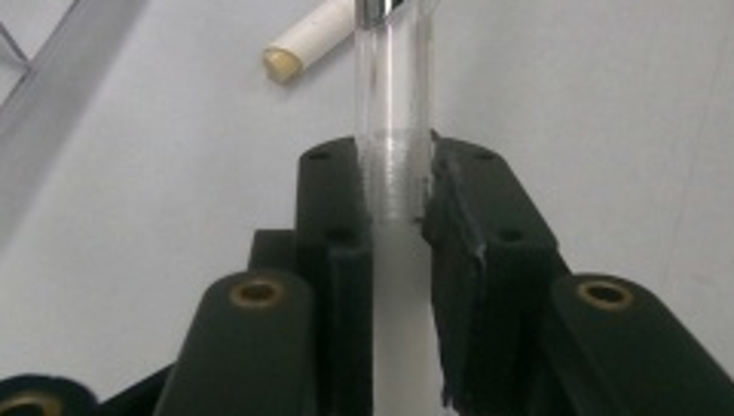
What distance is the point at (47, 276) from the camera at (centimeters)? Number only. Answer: 18.5
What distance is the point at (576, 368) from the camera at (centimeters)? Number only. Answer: 7.2
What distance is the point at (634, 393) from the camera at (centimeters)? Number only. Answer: 6.4
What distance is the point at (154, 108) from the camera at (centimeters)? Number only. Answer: 20.9
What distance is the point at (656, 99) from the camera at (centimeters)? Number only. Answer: 21.3
